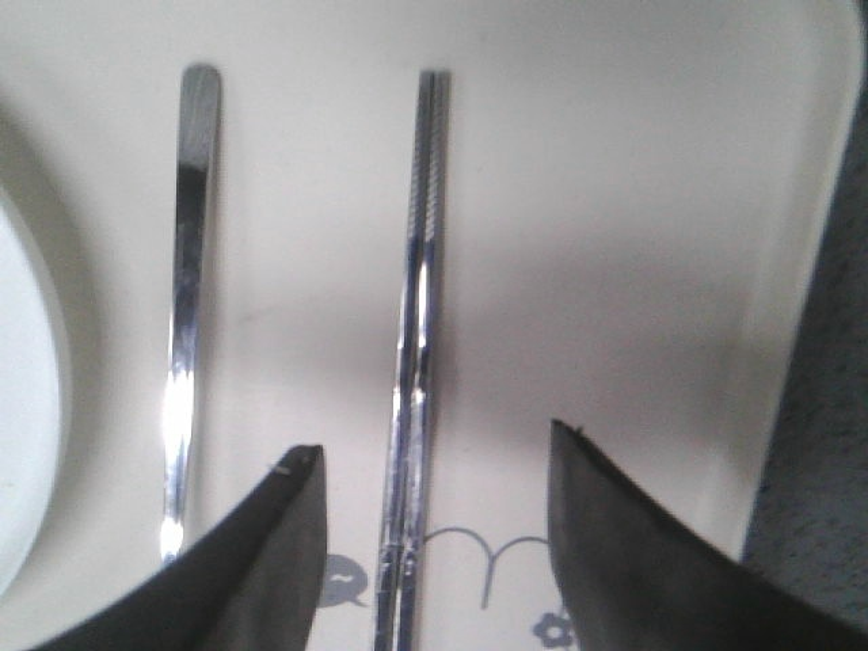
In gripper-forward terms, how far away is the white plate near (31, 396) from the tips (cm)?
5.7 cm.
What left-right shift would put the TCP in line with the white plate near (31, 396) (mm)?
106 mm left.
